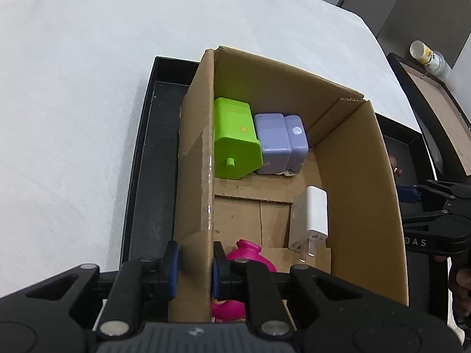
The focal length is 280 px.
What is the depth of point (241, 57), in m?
0.18
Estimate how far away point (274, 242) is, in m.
0.23
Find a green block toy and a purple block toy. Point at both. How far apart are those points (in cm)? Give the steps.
Green block toy: at (238, 150), depth ≈ 21.2 cm
Purple block toy: at (299, 147), depth ≈ 22.4 cm
Difference across the image ≈ 5.6 cm
Depth difference = 22.4 - 21.2 = 1.2 cm
Total distance = sqrt(difference across the image^2 + depth difference^2) = sqrt(5.6^2 + 1.2^2) = 5.7 cm
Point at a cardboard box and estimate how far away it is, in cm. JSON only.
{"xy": [348, 163], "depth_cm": 22.7}
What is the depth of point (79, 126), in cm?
24.8
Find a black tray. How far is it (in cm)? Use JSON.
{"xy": [153, 175], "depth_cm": 24.1}
